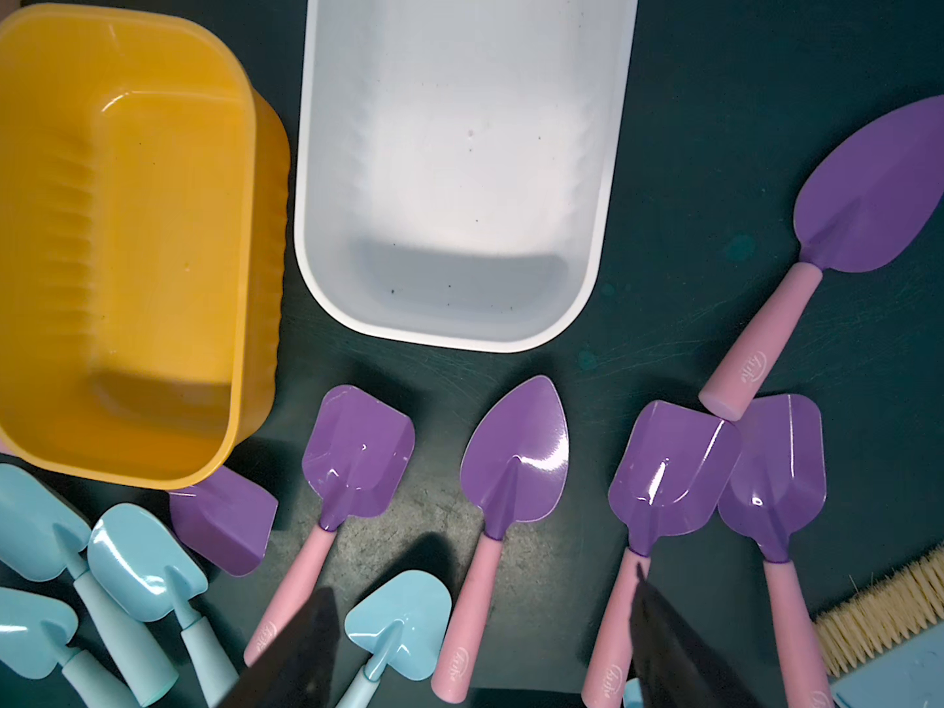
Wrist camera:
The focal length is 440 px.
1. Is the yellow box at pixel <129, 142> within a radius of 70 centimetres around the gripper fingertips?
yep
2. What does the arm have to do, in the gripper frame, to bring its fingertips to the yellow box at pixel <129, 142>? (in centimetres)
23.9 centimetres left / 8.4 centimetres up / 26.8 centimetres forward
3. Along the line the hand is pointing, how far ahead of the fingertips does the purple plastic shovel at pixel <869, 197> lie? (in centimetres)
about 22.3 centimetres
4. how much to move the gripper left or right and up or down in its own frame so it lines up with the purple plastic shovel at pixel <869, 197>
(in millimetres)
238 millimetres right / 57 millimetres up
